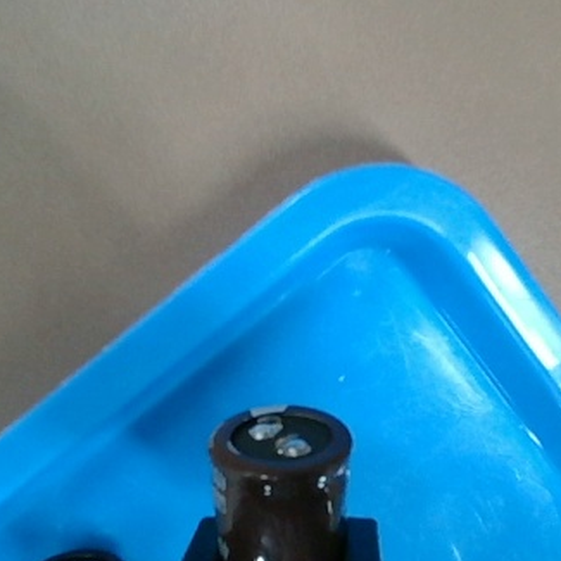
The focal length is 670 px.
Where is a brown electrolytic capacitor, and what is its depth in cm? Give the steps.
Pixel: (278, 458)
Opposite edges: (223, 557), (342, 557)
Span in pixels = 342 - 223 = 119 px
Physical span ≈ 2.5 cm
Distance from the camera = focal length × physical span / span in pixels = 670 × 2.5 / 119 = 14.1 cm
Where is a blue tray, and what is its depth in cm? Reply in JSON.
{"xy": [378, 304], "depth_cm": 20.2}
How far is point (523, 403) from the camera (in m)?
0.210
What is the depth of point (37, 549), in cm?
21.2
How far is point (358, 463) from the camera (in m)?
0.214
